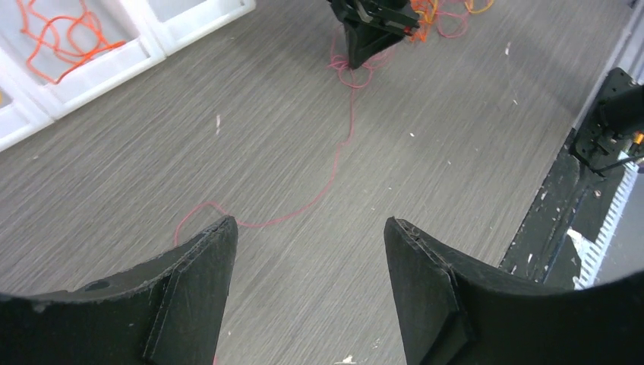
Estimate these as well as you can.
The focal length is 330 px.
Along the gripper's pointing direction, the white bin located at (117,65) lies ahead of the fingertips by 0.213 m.
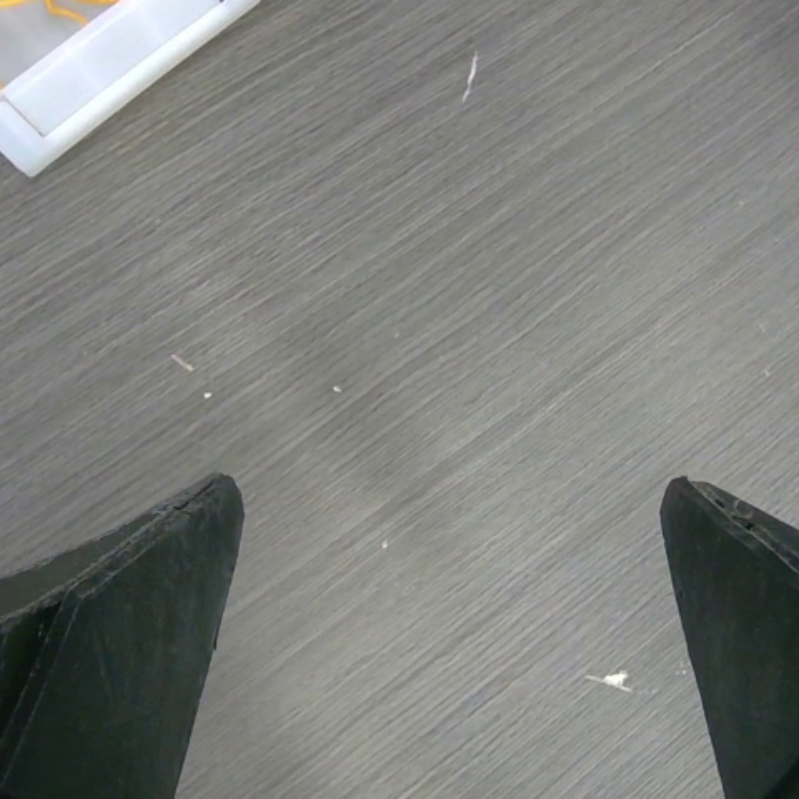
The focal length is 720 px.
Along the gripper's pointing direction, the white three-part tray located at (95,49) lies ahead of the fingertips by 0.199 m.
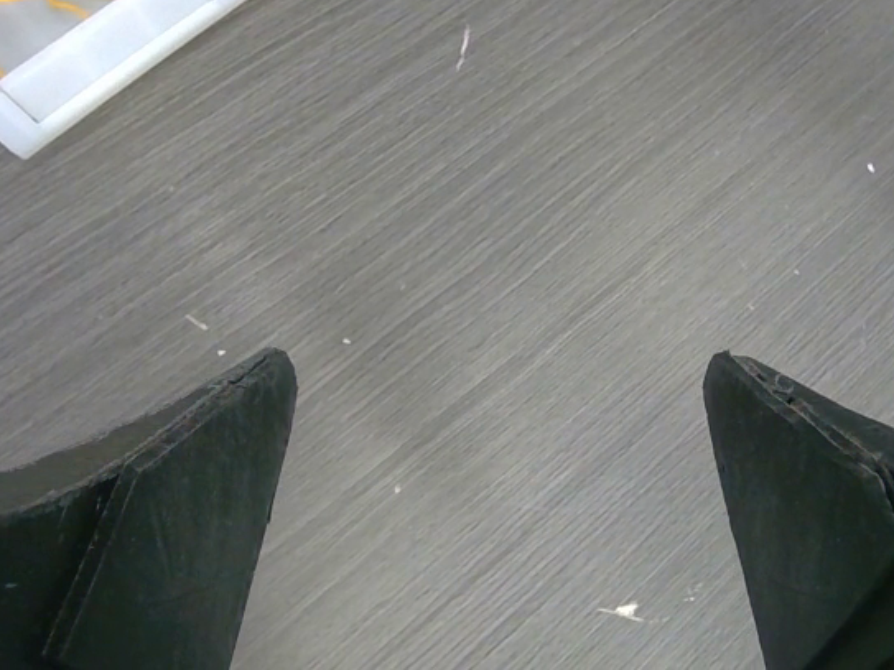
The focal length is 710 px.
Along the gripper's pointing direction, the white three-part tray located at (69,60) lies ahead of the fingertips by 0.174 m.
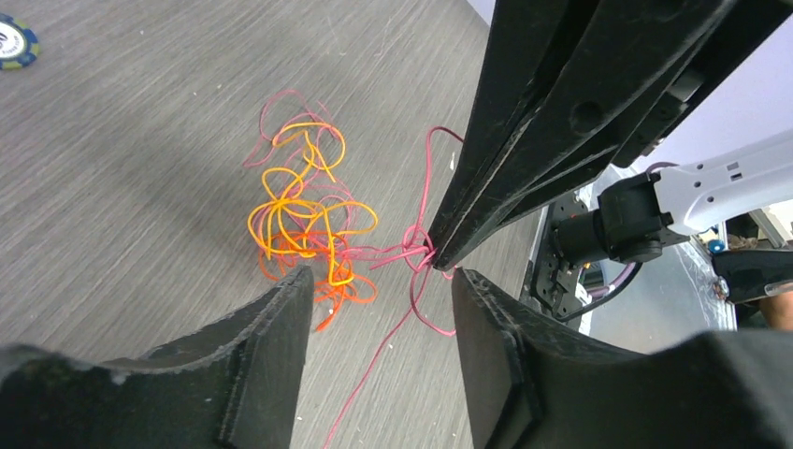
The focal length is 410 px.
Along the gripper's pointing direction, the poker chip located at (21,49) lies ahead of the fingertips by 0.171 m.
